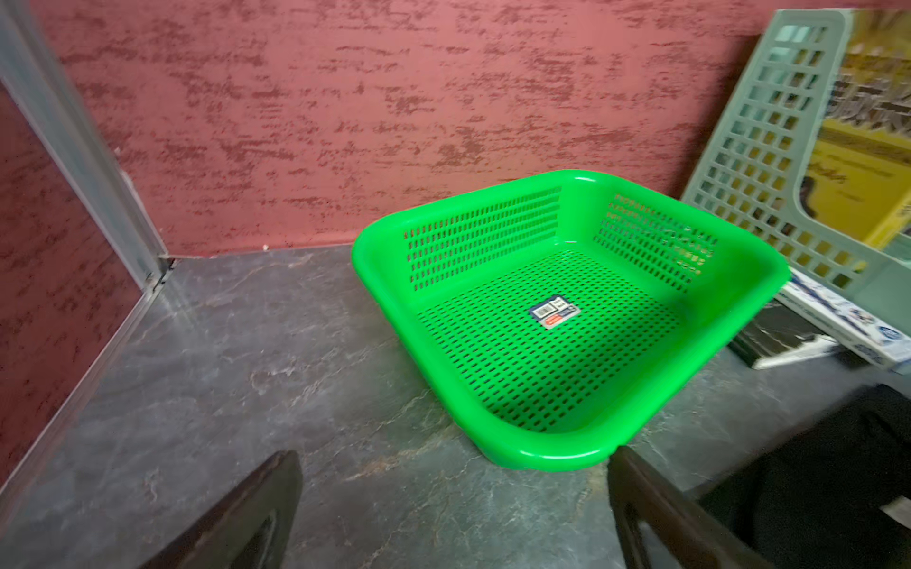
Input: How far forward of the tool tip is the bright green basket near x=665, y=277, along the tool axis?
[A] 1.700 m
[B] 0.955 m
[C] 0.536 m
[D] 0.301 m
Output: D
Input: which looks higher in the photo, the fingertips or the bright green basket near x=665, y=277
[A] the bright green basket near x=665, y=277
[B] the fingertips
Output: A
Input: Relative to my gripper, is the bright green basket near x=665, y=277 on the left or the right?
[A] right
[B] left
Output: A
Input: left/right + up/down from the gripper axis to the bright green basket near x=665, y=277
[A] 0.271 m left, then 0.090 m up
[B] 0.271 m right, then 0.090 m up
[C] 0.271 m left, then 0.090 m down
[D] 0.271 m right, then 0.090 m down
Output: D
